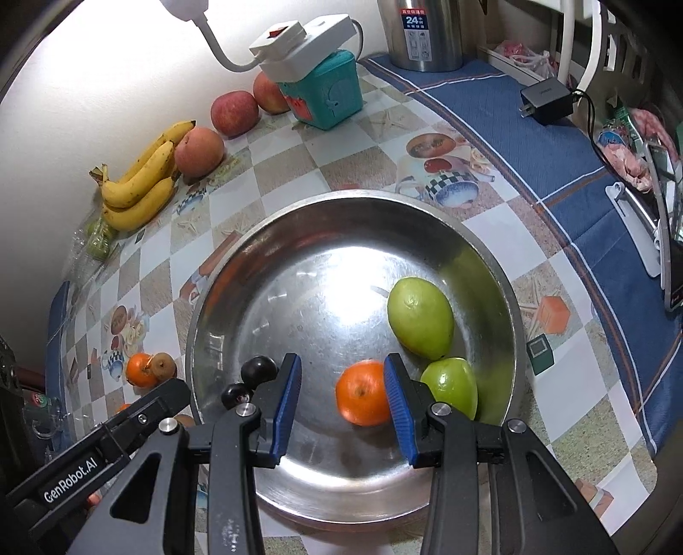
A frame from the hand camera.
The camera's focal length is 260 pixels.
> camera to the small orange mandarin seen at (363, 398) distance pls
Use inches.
5.4 inches
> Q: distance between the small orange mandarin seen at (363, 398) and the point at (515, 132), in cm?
31.1 centimetres
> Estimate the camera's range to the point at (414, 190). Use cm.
20.8 centimetres
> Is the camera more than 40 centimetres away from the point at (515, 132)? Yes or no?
no
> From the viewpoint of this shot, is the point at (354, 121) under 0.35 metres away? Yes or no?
yes
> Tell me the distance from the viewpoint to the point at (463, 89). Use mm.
247 millimetres
